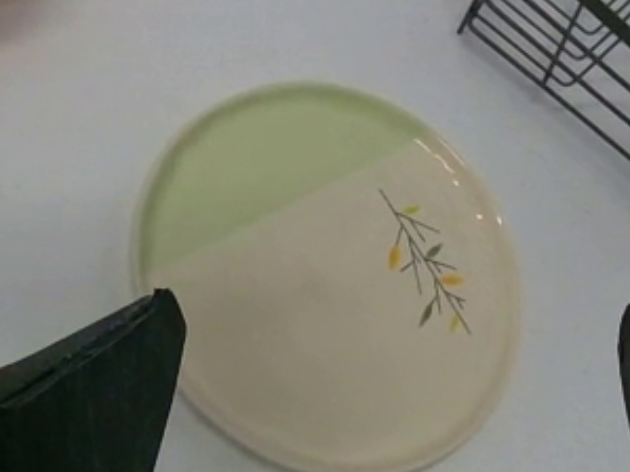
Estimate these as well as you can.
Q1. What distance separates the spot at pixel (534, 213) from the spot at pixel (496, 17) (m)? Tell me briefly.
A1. roughly 0.146 m

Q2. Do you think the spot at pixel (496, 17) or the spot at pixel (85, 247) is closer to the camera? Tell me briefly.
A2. That's the spot at pixel (85, 247).

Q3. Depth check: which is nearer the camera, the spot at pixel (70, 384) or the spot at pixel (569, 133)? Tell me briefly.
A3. Looks like the spot at pixel (70, 384).

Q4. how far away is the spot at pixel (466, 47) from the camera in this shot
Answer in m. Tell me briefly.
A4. It's roughly 0.528 m from the lens.

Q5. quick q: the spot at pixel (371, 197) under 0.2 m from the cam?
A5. no

